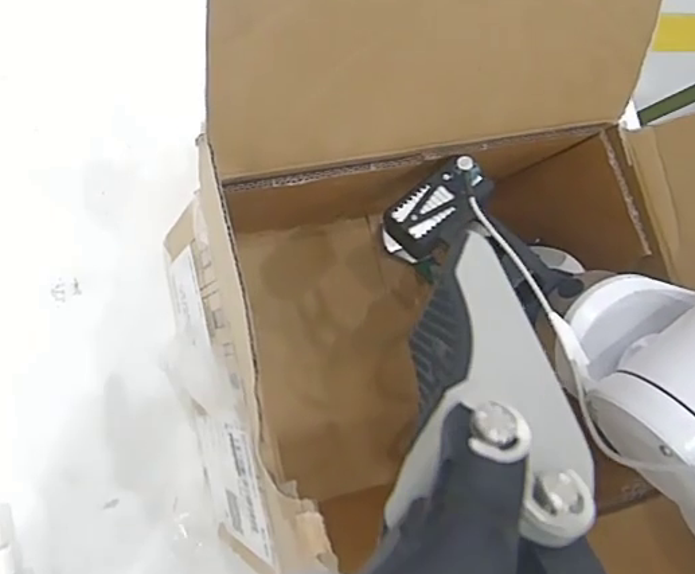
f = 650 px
Prompt: quick q: the box at (440, 58) under 62 centimeters from the cam?
Response: yes

Prompt: Calculate the distance from the point at (344, 143) to the box at (440, 58). Give it in centimeters. Reply in plain English.
Response: A string stretched from the point at (344, 143) to the box at (440, 58) would measure 7.4 centimeters.

Prompt: Is the point at (359, 344) nearer than 84 centimeters to the camera or not?
Response: yes

Prompt: Which one is farther, camera-wise: the point at (147, 160) or the point at (344, 143)? Reply in plain English.
Response: Between the point at (344, 143) and the point at (147, 160), the one that lies farther from the camera is the point at (147, 160).

